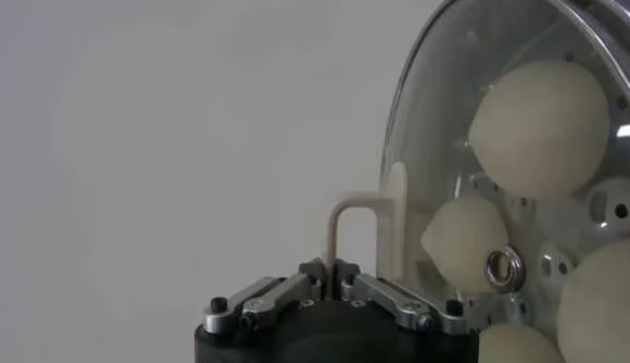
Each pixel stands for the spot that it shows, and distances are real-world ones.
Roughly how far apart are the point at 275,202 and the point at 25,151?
0.393m

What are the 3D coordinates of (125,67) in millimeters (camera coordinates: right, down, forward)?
(-292, -175, 541)

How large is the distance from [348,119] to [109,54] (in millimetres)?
383

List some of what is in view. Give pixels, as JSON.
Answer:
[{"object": "glass lid", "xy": [436, 122]}]

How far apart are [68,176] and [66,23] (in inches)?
9.19

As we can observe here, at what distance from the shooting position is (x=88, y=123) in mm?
540

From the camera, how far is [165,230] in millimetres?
555

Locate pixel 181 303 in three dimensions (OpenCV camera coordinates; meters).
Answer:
(-0.212, 0.194, 0.561)

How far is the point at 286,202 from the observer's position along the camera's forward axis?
0.570 meters

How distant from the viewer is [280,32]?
557 mm

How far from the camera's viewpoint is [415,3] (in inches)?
22.86

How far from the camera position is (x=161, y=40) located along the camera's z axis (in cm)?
54.3

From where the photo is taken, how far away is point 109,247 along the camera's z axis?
54.9cm

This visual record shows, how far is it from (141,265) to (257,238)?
0.614 ft

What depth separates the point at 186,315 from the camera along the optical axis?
1.841 feet
